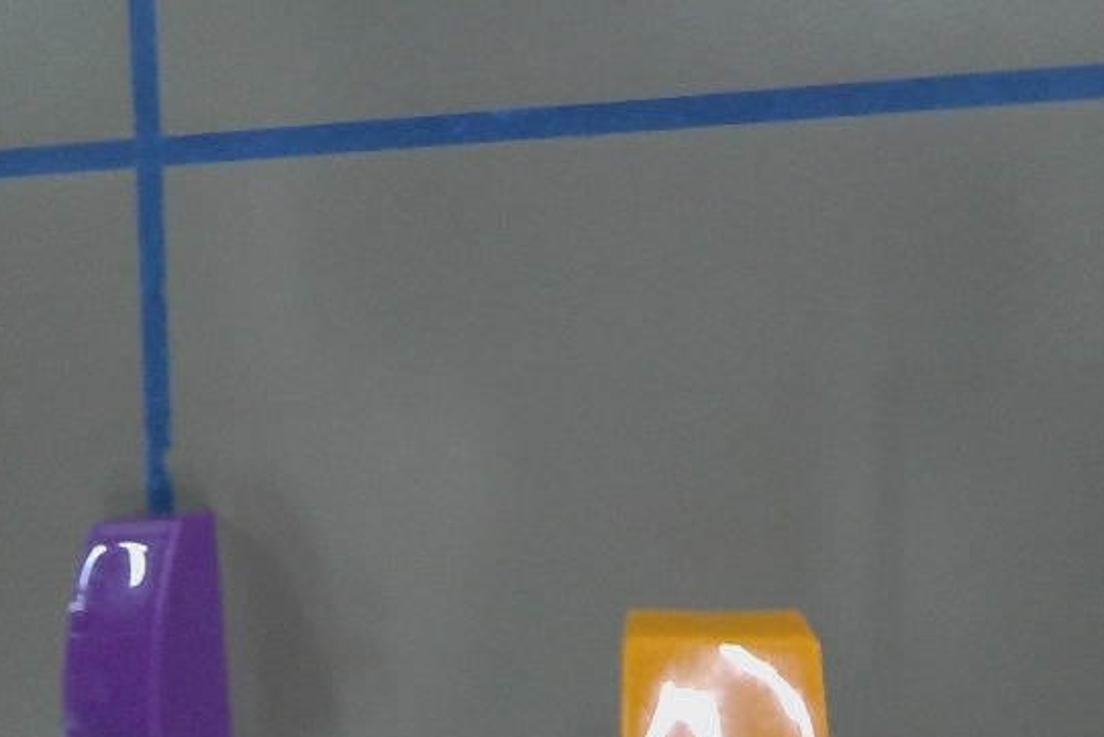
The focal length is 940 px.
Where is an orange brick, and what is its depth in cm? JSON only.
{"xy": [721, 691], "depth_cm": 14.0}
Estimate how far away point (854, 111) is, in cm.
28.2
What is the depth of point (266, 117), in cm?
31.1
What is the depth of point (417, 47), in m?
0.303
